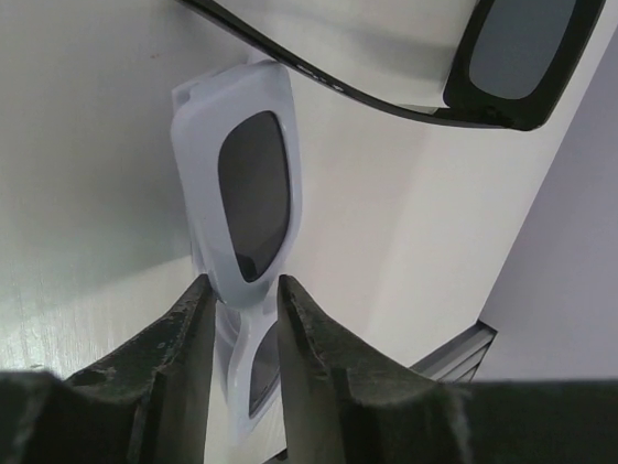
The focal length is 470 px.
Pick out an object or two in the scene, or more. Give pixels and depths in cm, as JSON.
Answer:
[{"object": "black sunglasses", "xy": [523, 35], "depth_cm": 18.9}, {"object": "white-framed sunglasses", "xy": [252, 195], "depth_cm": 12.5}]

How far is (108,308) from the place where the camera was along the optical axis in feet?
0.461

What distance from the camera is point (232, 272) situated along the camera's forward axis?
0.128 metres

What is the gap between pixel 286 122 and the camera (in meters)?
0.128

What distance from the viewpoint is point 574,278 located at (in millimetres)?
447

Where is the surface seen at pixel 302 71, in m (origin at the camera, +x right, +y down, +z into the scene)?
(-0.002, -0.047, 0.140)

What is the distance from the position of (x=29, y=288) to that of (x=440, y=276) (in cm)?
26.4

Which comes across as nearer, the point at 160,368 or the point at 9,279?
the point at 160,368

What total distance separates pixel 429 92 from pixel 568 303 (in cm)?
32.9

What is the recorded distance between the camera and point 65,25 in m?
0.096

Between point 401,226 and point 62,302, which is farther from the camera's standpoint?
point 401,226

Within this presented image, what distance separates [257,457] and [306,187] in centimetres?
16.8

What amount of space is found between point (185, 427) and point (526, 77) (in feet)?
0.583

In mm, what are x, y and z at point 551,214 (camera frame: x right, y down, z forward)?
(212, -16, 445)

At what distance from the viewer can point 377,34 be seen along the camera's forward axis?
169 mm

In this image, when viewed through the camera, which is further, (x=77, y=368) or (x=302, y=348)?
(x=77, y=368)

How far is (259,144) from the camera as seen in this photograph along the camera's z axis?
0.122m

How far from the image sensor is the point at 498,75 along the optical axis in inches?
7.76
